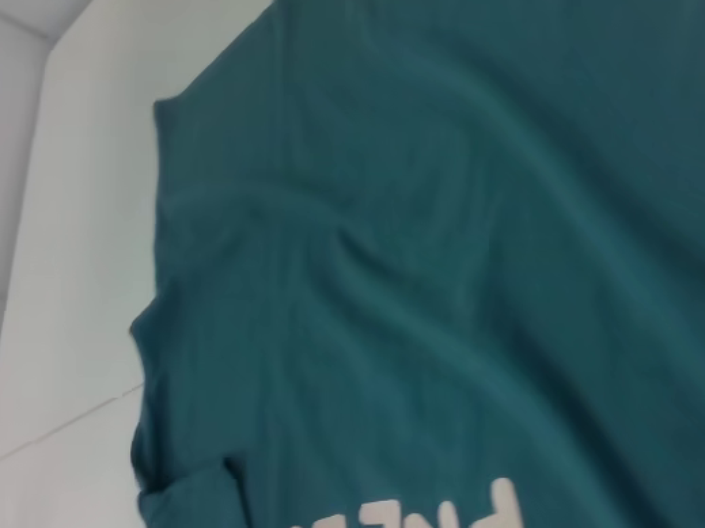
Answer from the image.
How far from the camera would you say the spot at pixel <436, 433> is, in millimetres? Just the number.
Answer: 421
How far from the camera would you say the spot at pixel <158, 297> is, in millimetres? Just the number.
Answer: 663
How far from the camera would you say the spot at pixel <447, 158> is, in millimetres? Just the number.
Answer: 485
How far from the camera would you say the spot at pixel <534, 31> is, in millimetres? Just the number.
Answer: 463
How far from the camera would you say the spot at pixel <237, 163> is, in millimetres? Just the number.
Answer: 668
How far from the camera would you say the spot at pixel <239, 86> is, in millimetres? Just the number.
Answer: 709
